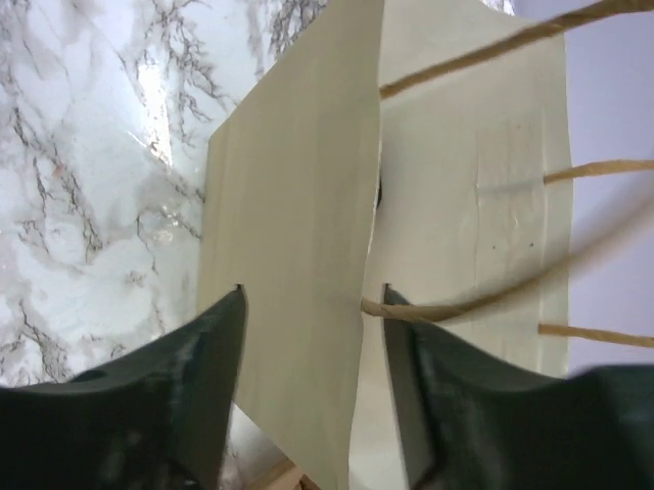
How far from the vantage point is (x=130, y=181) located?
0.348 meters

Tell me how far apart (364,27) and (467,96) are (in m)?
0.115

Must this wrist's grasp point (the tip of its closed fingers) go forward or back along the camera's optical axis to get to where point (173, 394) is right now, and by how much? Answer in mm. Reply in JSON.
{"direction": "back", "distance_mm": 70}

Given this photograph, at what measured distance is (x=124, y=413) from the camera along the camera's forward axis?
6.0 centimetres

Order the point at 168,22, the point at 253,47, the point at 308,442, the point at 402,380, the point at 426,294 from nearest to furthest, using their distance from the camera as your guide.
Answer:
the point at 402,380
the point at 308,442
the point at 426,294
the point at 168,22
the point at 253,47

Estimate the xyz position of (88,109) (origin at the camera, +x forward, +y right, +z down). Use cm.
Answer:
(33.6, -20.5, -11.7)

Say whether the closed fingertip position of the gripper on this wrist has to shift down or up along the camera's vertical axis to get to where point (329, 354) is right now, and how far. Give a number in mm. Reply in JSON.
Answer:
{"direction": "down", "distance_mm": 20}

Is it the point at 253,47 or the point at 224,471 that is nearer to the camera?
the point at 224,471

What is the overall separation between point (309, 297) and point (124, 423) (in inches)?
4.25

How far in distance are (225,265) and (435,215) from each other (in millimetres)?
150

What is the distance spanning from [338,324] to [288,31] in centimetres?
39.2

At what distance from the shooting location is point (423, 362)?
88 millimetres

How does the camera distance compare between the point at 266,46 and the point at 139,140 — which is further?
the point at 266,46

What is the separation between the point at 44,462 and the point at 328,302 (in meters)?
0.109

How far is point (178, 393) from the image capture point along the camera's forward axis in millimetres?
82

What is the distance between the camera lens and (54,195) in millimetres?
320

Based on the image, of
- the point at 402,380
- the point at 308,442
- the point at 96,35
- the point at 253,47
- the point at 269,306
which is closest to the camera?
the point at 402,380

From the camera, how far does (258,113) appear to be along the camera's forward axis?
25.0cm

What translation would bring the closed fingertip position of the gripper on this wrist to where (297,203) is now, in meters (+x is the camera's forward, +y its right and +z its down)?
(0.036, -0.009, -0.040)

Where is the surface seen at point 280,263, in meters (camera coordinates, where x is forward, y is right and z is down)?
(0.196, -0.024, 0.008)

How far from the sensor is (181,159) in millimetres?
369

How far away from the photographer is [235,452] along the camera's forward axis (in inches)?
14.75

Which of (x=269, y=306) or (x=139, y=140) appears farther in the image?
(x=139, y=140)

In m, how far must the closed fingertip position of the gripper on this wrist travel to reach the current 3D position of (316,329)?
0.015

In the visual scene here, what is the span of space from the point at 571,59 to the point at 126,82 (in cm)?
58.2

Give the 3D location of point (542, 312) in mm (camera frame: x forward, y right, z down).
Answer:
(198, 105, 33)

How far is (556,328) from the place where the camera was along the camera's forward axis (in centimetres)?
19.2
